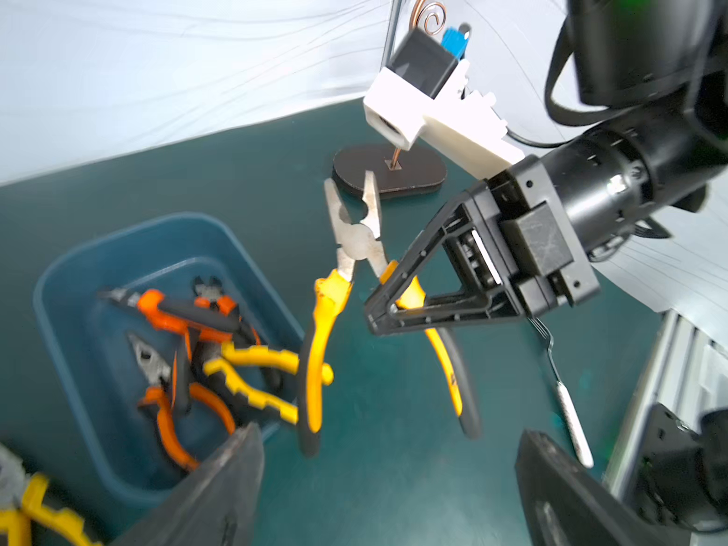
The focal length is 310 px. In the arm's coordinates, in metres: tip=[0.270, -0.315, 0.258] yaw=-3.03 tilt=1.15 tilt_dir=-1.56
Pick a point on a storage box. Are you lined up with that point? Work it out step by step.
Storage box: at (69, 271)
Spot straight below the gripper: (327, 508)
Offset right in the image ~ -0.264 m
Offset up in the image ~ 0.163 m
Image right, in the arm's axes = (cos(yaw), sin(yaw)) = (cos(-3.03), sin(-3.03)) = (-0.994, -0.111)
Image up, in the arm's axes = (-sin(yaw), cos(yaw)) = (0.111, -0.994)
Move = offset right * image right + offset up * image up = -0.264 * (-0.994, -0.111) + 0.163 * (0.111, -0.994) = (0.281, -0.133) m
Target = tip + move = (0.270, -0.315) + (0.281, -0.133) = (0.551, -0.448) m
Length of the move = sqrt(0.281**2 + (-0.133)**2) = 0.311 m
Lined up (within 0.02 m)? 0.311 >= 0.02, so no
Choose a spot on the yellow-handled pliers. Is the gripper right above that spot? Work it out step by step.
Yellow-handled pliers: at (358, 237)
Spot straight below the gripper: (327, 508)
Offset right in the image ~ -0.013 m (measured parallel to the ground, though from here the point appears right of the landing spot)
Offset up in the image ~ 0.107 m
Image right, in the arm's axes = (cos(yaw), sin(yaw)) = (cos(-3.03), sin(-3.03)) = (-0.994, -0.111)
Image up, in the arm's axes = (-sin(yaw), cos(yaw)) = (0.111, -0.994)
Move = offset right * image right + offset up * image up = -0.013 * (-0.994, -0.111) + 0.107 * (0.111, -0.994) = (0.025, -0.105) m
Target = tip + move = (0.270, -0.315) + (0.025, -0.105) = (0.295, -0.420) m
Length of the move = sqrt(0.025**2 + (-0.105)**2) = 0.108 m
Lined up (within 0.02 m)? 0.108 >= 0.02, so no
